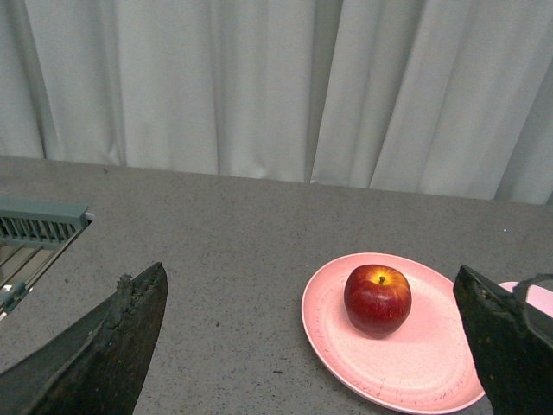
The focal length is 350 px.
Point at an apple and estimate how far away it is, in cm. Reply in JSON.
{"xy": [377, 291], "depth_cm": 38.4}
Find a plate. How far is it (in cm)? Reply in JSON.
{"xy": [417, 371], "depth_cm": 38.3}
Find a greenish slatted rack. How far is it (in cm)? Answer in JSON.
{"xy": [37, 228], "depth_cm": 60.7}
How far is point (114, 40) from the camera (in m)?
0.64
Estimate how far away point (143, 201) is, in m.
0.65
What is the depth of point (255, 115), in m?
0.69
